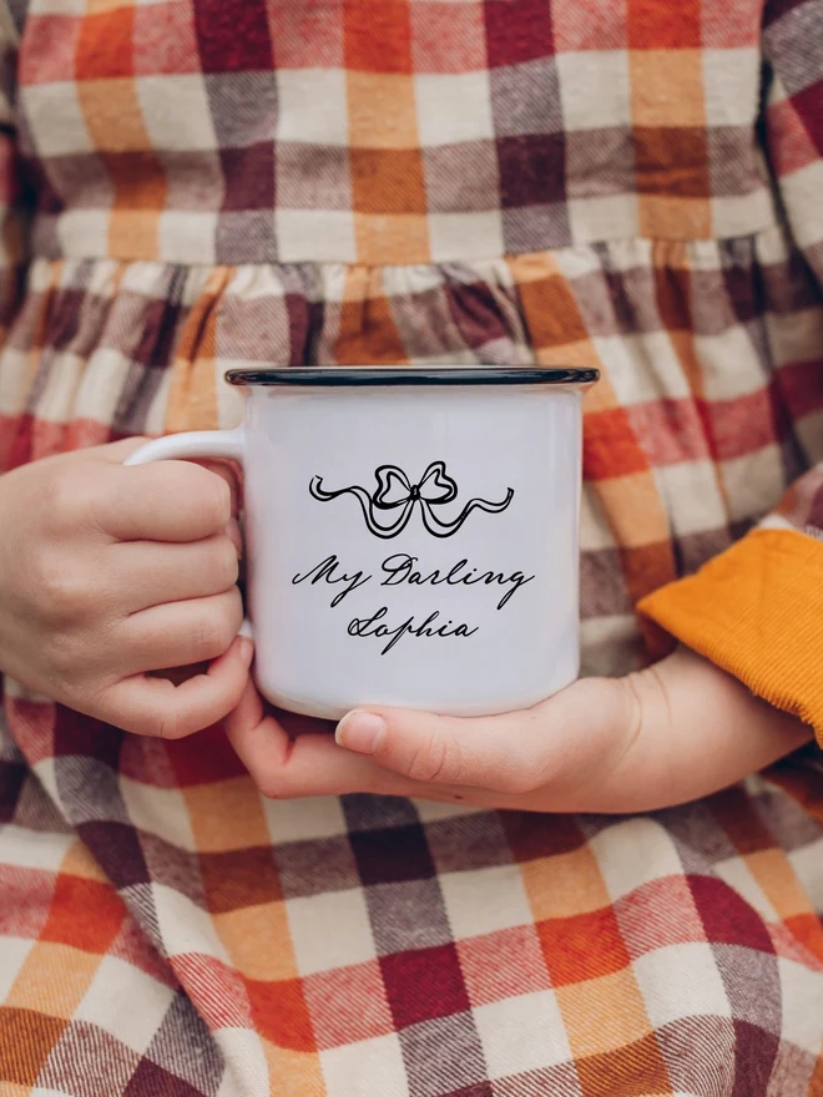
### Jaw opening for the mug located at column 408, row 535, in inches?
About 3.7 inches, judging by the image.

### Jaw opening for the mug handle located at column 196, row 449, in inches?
About 1.2 inches, judging by the image.

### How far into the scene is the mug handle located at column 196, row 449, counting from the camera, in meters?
Roughly 0.370 meters.

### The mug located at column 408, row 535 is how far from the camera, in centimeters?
34.1 centimeters, roughly.

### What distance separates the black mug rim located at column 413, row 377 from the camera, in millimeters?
Roughly 332 millimeters.

